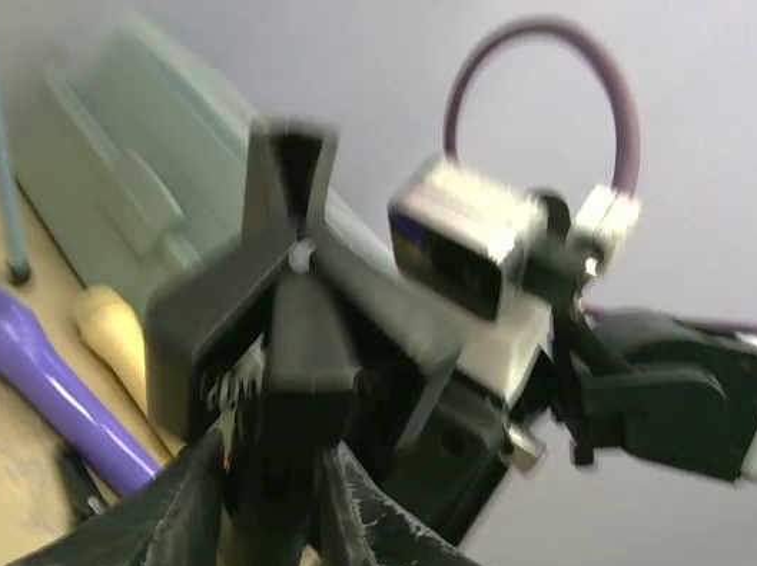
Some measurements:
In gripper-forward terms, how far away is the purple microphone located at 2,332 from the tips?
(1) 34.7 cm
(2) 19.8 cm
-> 2
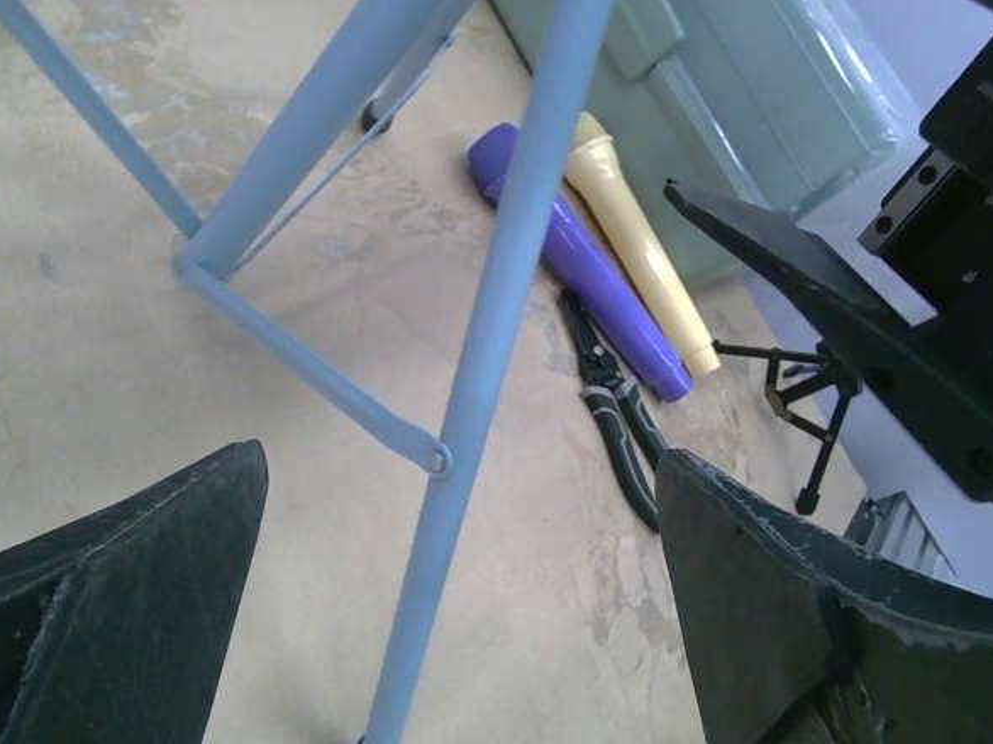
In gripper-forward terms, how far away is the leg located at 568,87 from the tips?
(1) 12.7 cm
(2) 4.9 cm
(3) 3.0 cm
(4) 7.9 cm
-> 4
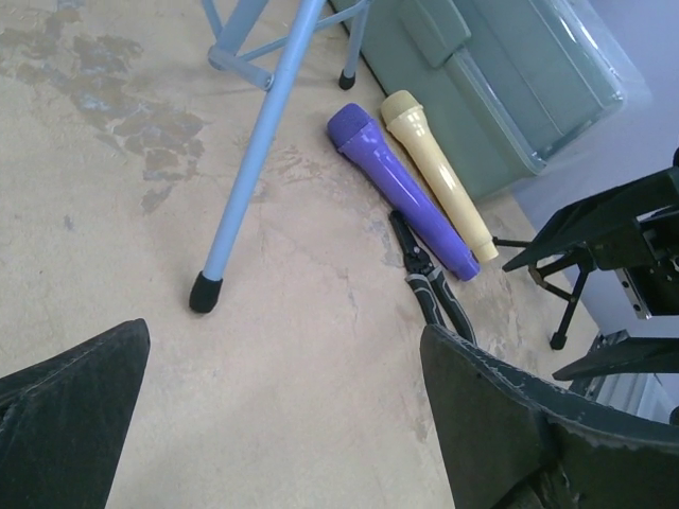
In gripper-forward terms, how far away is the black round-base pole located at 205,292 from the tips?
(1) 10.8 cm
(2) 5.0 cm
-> 1
